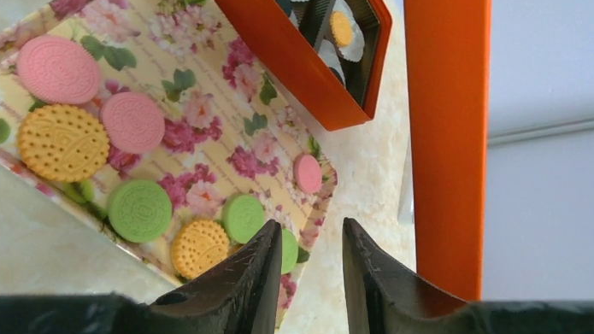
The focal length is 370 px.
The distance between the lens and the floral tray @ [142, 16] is 28.6 centimetres.
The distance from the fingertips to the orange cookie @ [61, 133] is 17.7 centimetres.
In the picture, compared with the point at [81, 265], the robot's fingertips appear higher.
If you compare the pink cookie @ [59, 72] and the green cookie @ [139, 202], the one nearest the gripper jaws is the green cookie.
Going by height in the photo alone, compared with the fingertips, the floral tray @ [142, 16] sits higher.
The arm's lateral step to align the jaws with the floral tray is 13.6 centimetres left.
